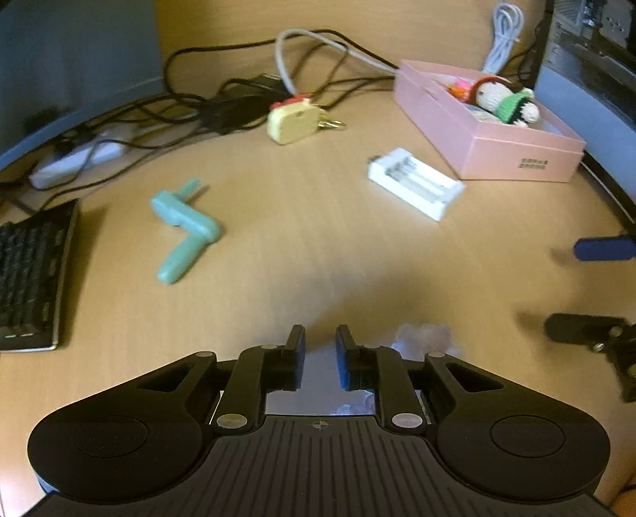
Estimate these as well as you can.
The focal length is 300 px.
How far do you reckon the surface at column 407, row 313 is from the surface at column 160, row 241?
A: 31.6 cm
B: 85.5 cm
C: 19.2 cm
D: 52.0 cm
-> C
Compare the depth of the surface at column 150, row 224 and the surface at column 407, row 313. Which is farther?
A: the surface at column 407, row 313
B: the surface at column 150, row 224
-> B
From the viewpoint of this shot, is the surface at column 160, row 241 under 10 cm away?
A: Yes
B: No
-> B
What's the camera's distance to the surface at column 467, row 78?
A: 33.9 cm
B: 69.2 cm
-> A
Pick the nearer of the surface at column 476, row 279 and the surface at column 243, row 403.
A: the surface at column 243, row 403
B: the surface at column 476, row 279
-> A
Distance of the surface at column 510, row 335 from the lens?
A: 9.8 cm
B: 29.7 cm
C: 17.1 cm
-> C
